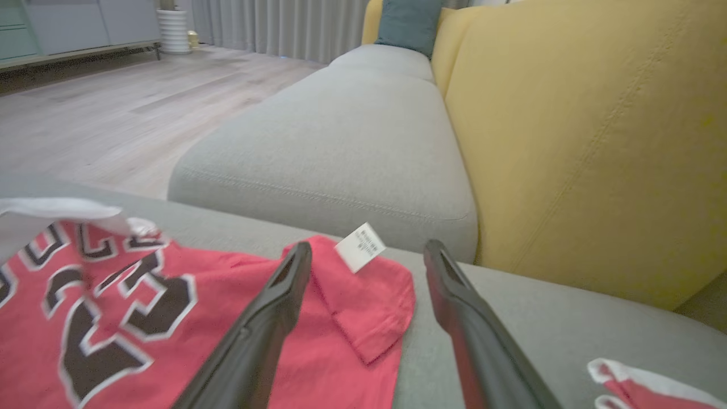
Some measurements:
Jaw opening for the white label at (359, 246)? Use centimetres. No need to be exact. 3 centimetres
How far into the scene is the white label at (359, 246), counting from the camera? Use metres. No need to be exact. 0.21 metres
